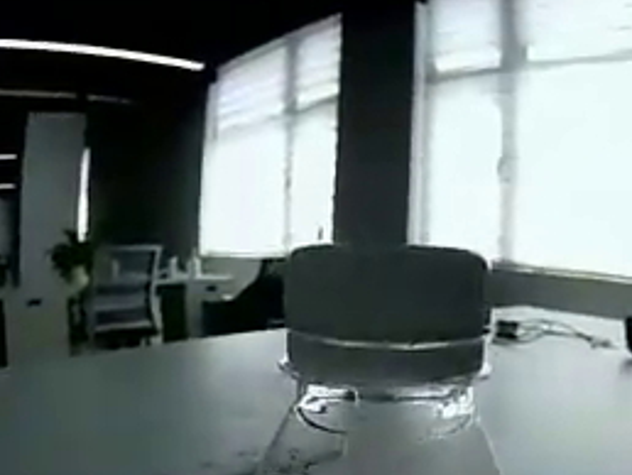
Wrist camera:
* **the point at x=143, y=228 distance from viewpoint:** 5.24 m
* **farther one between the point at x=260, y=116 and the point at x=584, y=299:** the point at x=260, y=116
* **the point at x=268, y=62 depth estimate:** 4.11 m
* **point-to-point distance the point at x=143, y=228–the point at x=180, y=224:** 0.77 m
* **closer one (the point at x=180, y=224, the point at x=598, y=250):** the point at x=598, y=250
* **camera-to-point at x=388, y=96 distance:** 3.11 m
